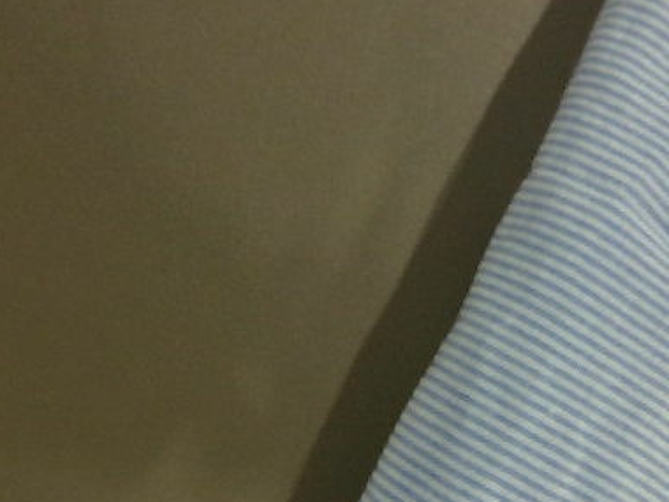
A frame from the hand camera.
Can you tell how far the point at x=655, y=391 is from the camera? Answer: 16.6 cm
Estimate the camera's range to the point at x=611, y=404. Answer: 16.2 cm
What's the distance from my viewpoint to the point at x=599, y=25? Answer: 17.2 cm
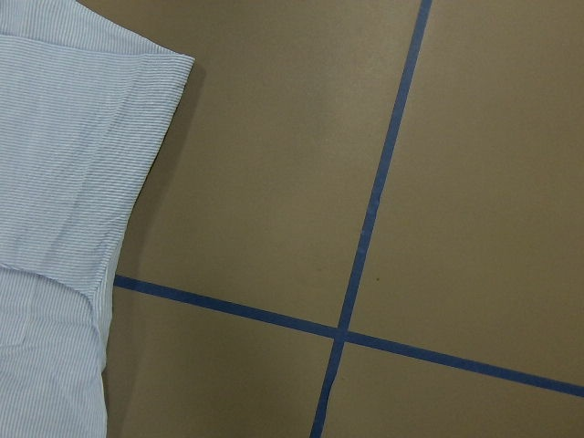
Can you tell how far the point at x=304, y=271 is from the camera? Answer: 38.1 cm
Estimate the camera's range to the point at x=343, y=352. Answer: 38.1 cm
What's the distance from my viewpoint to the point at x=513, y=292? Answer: 39.7 cm
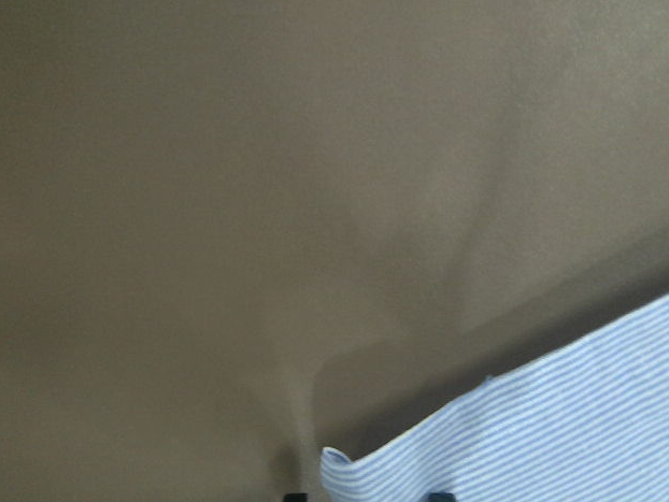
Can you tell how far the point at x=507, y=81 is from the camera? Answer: 14.8 cm
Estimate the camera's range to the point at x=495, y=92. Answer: 14.8 cm
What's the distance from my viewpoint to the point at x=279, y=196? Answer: 14.6 cm
